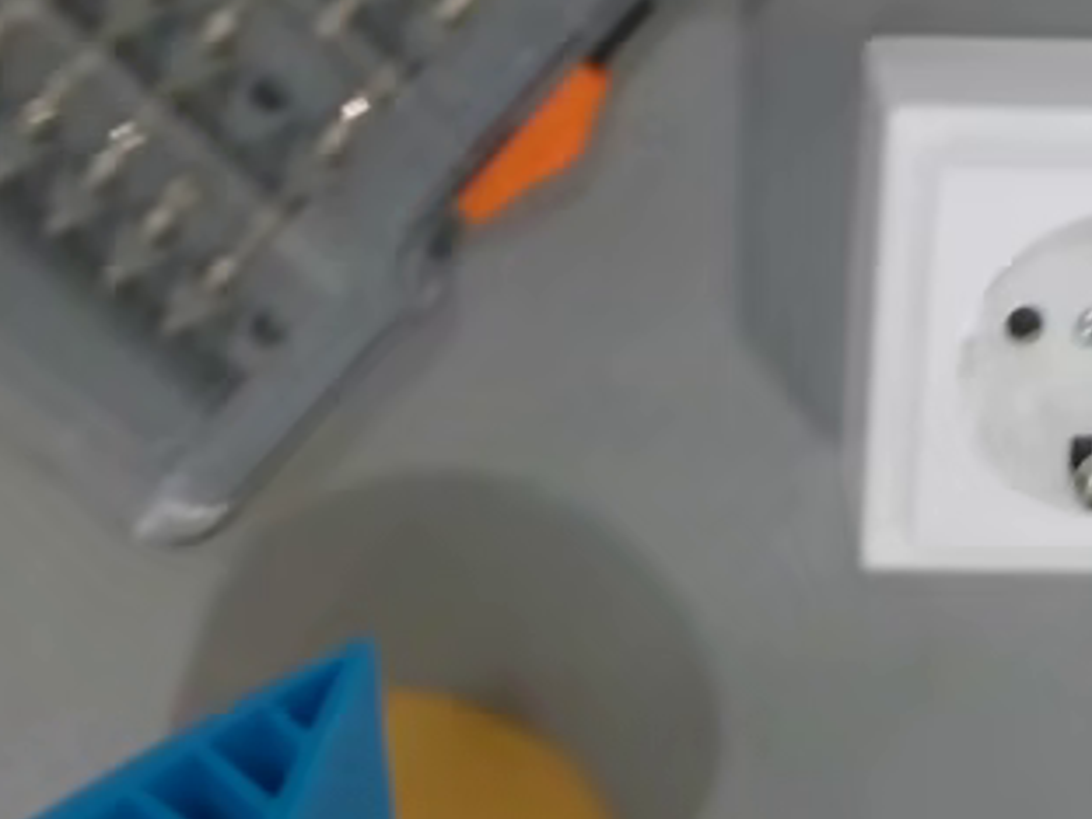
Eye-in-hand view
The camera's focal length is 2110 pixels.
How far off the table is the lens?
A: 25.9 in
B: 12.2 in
B
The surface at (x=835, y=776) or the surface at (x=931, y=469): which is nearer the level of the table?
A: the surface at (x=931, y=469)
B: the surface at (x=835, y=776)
B
